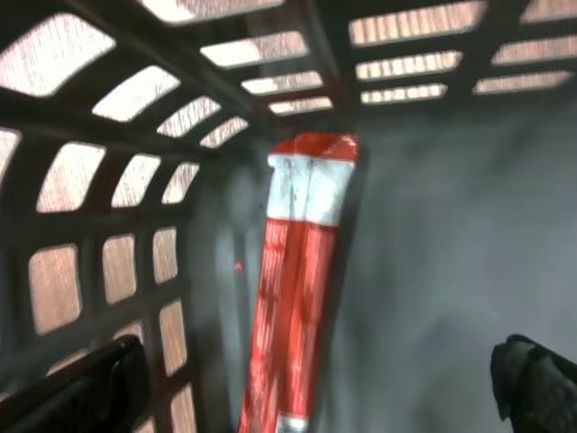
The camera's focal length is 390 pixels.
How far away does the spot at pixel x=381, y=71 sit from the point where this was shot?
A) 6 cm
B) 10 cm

B)

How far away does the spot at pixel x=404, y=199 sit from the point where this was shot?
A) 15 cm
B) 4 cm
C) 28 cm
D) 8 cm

A)

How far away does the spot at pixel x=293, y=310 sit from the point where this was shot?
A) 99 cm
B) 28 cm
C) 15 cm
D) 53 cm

C)

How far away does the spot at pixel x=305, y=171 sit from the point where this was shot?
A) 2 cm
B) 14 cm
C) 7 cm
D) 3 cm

B)

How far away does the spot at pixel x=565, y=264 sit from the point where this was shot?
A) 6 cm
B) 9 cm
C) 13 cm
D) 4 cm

C)

